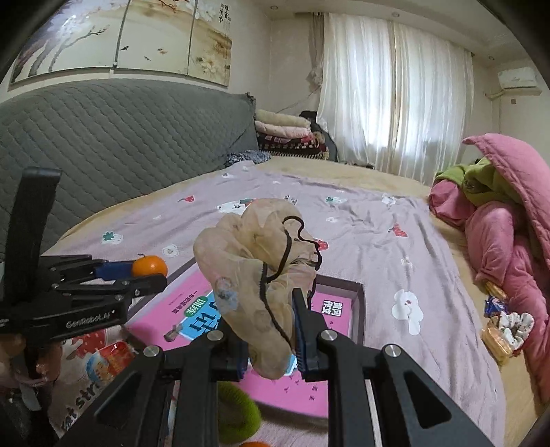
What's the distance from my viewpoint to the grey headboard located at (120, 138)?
625 millimetres
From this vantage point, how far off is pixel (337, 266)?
419 millimetres
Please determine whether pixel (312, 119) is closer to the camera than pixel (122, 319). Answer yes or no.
no
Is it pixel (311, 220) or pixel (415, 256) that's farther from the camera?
pixel (311, 220)
